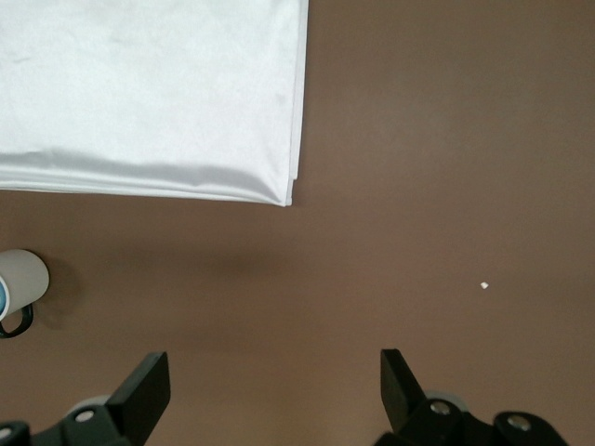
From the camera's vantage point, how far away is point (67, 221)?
53.9 cm

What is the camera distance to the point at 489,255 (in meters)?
0.521

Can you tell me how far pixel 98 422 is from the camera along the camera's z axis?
10.0 centimetres

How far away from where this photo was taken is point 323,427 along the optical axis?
57.5 centimetres

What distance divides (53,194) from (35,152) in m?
0.063

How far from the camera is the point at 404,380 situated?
121mm

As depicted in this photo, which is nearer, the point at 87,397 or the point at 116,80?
the point at 116,80

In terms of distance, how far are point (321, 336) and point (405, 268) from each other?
16.4 cm

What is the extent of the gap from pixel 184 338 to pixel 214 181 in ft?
0.824

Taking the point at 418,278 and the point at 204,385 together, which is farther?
the point at 204,385

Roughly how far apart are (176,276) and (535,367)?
56.4cm

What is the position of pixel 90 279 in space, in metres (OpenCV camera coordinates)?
(-0.324, 0.085, 0.553)

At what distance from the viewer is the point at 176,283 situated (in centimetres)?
54.7

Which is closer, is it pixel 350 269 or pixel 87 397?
pixel 350 269

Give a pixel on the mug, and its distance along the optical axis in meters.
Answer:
(22, 277), 0.501 meters

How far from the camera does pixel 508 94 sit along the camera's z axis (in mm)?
484

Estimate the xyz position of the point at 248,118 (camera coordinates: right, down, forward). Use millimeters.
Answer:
(-72, -148, 503)

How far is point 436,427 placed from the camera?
0.095 m
